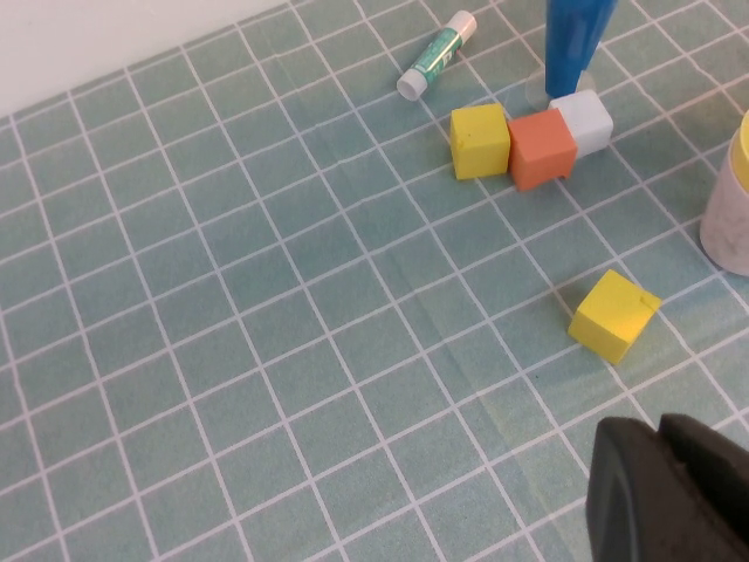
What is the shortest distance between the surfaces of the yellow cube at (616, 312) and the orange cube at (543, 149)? about 0.089 m
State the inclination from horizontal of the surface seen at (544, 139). about 1 deg
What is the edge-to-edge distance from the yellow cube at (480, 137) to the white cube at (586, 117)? about 0.034 m
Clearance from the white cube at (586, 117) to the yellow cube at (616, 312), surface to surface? about 0.106 m
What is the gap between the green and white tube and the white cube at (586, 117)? about 0.091 m
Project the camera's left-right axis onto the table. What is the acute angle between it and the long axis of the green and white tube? about 53 deg
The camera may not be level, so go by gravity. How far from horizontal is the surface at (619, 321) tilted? about 1 deg
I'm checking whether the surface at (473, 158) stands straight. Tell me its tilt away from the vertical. about 1 deg
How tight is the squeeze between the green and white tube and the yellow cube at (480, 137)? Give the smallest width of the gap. about 0.049 m
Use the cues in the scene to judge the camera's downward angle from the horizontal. about 62 deg
